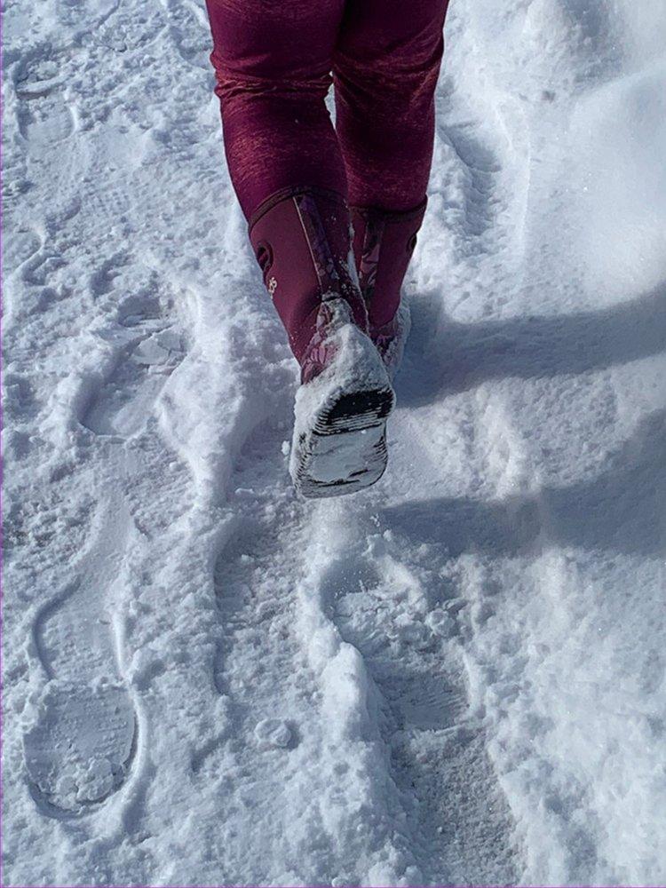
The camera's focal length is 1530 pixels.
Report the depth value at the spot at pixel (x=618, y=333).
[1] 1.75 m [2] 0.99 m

1

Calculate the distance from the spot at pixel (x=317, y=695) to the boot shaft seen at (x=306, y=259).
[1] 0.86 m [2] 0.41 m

2

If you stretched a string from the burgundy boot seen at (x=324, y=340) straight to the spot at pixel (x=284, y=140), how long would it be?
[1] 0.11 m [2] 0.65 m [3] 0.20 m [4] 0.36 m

3

